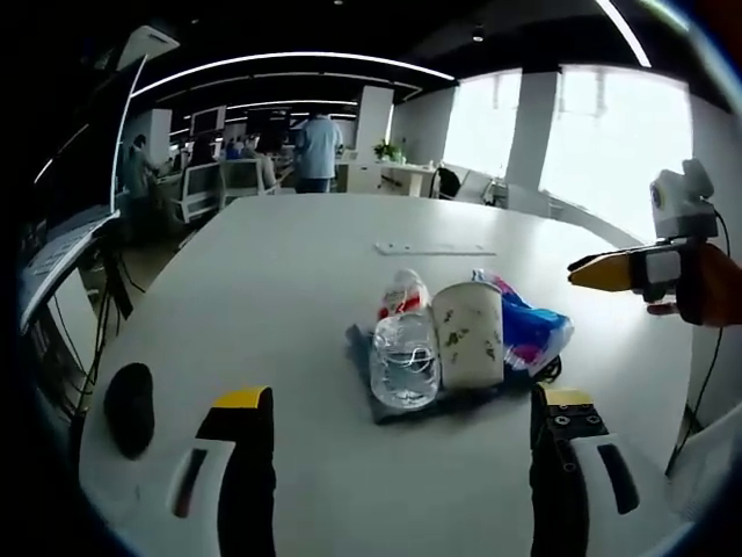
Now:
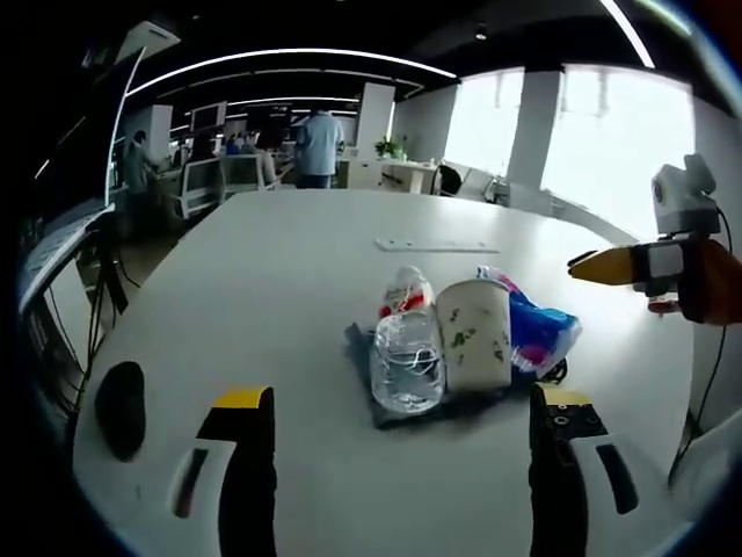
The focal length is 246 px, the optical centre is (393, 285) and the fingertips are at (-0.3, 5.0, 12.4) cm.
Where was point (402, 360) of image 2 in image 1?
[400, 359]
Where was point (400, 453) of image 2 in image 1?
[398, 449]
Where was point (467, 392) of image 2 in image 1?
[462, 389]
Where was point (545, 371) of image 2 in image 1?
[537, 369]
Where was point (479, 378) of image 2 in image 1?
[473, 376]
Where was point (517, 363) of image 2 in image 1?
[510, 362]
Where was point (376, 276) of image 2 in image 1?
[374, 279]
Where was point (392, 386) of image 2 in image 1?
[390, 384]
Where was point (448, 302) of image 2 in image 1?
[442, 303]
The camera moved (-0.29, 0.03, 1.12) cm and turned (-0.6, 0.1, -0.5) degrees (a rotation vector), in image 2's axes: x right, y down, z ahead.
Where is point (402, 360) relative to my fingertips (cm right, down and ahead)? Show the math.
In image 1: (400, 359)
Lens distortion: small
With the camera's turn undone = (400, 359) rotated by (0.6, -0.1, 0.5) degrees = (399, 356)
Parallax in y = 356 − 360 = -4 px, too small to triangulate
Estimated depth ≈ 18.1 cm
Right of the camera ≈ 0.7 cm
Down from the camera ≈ 5.7 cm
From the fingertips = (right, down, depth) − fingertips = (0.7, 5.7, 18.1) − (-0.3, 5.0, 12.4) = (1.0, 0.7, 5.7) cm
Between the fingers? no
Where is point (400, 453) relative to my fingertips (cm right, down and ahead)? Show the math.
In image 1: (398, 449)
Lens distortion: too large to triangulate
Estimated depth ≈ 15.0 cm
Right of the camera ≈ 0.5 cm
Down from the camera ≈ 12.3 cm
From the fingertips = (right, down, depth) − fingertips = (0.5, 12.3, 15.0) − (-0.3, 5.0, 12.4) = (0.8, 7.3, 2.6) cm
Between the fingers? no
